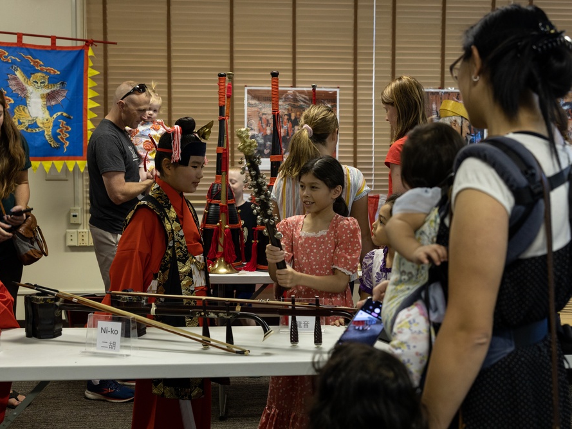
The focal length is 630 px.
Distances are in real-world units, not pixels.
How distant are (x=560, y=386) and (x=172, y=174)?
5.15 ft

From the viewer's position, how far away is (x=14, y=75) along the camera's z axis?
4297 mm

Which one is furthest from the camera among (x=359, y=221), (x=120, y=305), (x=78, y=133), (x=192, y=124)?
(x=78, y=133)

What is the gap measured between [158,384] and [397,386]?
125cm

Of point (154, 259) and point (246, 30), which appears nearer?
point (154, 259)

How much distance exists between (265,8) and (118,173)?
84.8 inches

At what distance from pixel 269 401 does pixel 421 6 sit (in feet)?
12.4

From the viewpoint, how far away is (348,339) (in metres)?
1.36

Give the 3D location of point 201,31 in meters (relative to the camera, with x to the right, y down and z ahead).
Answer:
(-0.66, -1.43, 4.90)

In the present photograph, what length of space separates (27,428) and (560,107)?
116 inches

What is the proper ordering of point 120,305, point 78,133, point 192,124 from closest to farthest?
1. point 120,305
2. point 192,124
3. point 78,133

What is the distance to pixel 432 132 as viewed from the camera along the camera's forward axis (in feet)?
4.15

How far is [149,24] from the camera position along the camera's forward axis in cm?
486

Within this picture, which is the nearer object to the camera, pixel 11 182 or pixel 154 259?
pixel 154 259

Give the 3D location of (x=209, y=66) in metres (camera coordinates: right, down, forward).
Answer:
(-0.60, -1.16, 4.94)

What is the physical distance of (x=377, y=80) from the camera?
5.11 meters

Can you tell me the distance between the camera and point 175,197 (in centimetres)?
232

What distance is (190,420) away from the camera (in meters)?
2.12

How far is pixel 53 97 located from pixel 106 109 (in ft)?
1.61

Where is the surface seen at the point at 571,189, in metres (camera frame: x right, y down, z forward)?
(0.49, -0.04, 1.08)

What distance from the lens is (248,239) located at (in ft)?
12.8

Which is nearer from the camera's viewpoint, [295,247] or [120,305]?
[120,305]

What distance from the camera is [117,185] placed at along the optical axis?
3.47 metres
